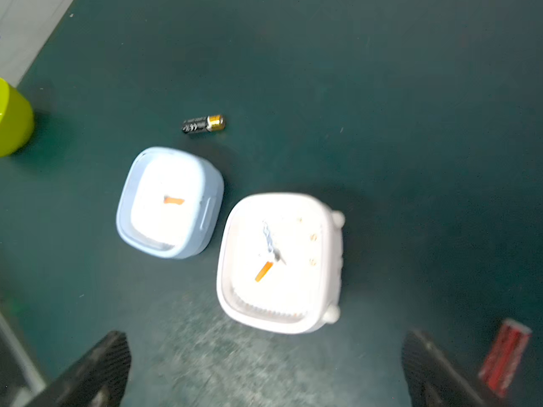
Operator: distance from camera to pixel <197, 256> (millimetres)? Roughly is fine.
Robot: 276 millimetres
Operator: how far away is pixel <122, 3> from the camera in this shot
Use millimetres. Roughly is fine.
Robot: 430 millimetres
Operator: distance pixel <122, 3> and pixel <4, 198>
Use millimetres. Roughly is fine.
Robot: 330 millimetres
Operator: Estimate the camera's range to pixel <525, 149>. Use millimetres. Roughly is fine.
Robot: 225 millimetres
Operator: Quick one: depth of pixel <81, 117> (millimetres)? Roughly is fine.
Robot: 384 millimetres
Operator: Checking: how far is pixel <148, 93> from my camera right now (millimetres)? Roughly is fine.
Robot: 357 millimetres
